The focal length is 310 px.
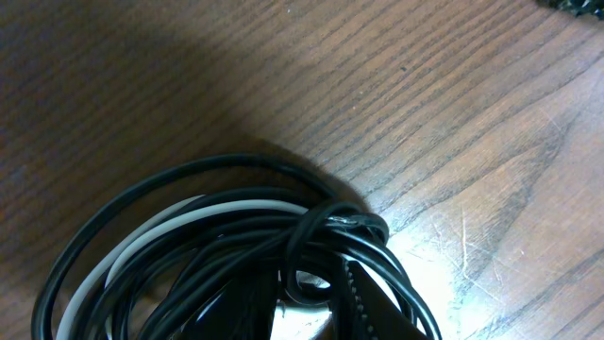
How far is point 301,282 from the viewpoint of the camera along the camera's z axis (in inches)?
4.51

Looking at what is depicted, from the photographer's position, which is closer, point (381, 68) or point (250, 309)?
point (250, 309)

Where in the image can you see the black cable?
(189, 168)

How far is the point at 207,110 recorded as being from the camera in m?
0.106

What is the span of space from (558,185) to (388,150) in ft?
0.262

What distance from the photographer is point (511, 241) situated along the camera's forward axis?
0.427ft

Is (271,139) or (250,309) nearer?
(250,309)

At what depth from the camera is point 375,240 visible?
114 millimetres

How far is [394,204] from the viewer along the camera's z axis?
0.395 feet

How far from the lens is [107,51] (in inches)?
3.93

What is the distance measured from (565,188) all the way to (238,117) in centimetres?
14.1

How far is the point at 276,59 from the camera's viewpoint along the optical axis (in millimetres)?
108

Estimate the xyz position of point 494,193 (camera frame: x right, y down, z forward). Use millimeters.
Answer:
(79, 9, 127)

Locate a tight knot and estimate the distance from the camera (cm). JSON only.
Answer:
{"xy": [329, 222], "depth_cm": 10.8}

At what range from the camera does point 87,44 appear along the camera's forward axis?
0.099 metres

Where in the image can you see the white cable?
(161, 231)

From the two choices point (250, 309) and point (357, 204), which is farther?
point (357, 204)

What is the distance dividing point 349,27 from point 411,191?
0.216 feet

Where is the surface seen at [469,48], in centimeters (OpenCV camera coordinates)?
(6.5, -4.8, 11.9)

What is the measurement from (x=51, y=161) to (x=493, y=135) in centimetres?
16.3
